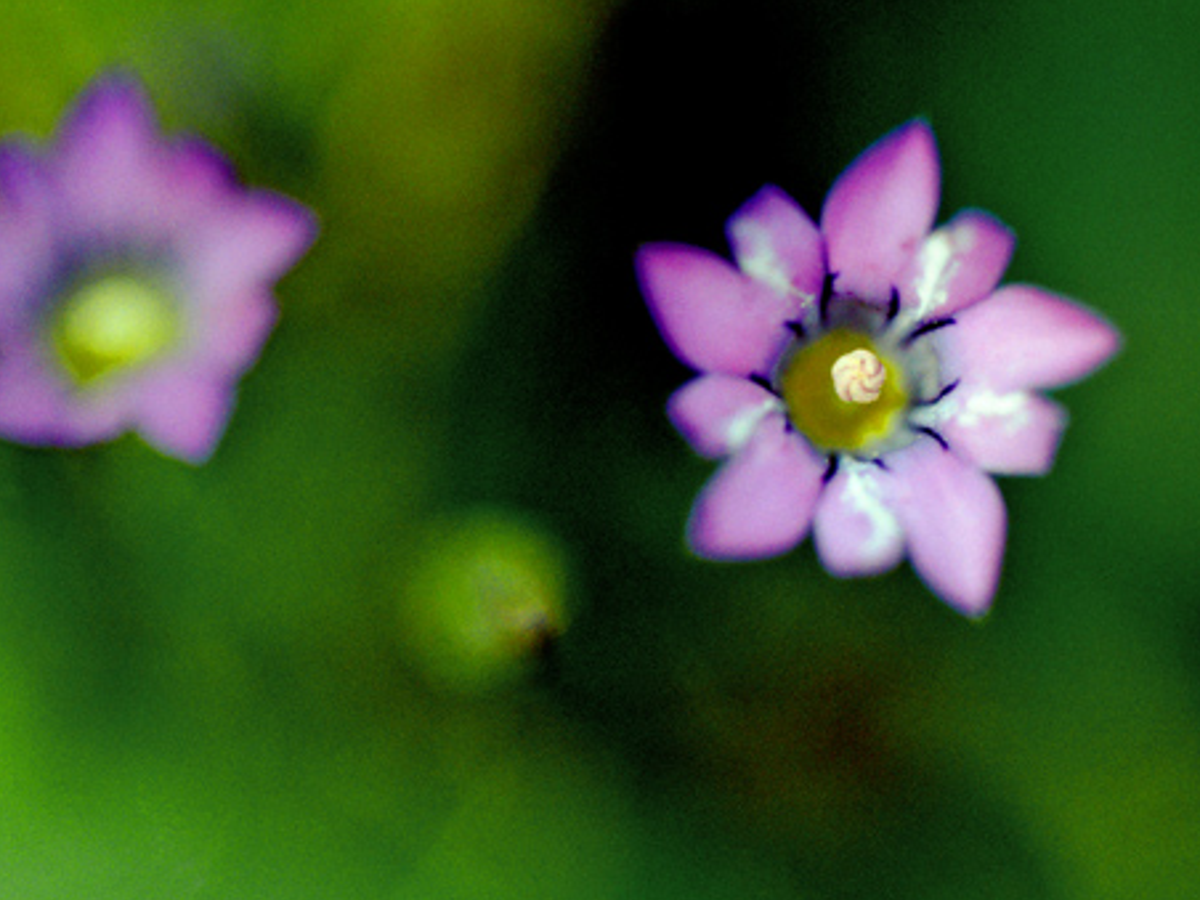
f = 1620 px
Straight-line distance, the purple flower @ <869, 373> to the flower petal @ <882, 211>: 6 millimetres.
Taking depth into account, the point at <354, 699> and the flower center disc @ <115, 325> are 18 millimetres apart.
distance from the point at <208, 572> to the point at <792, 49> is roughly 31 millimetres
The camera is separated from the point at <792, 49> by 64 millimetres.
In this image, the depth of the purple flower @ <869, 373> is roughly 52 millimetres.
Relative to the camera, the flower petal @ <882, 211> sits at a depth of 49 millimetres.
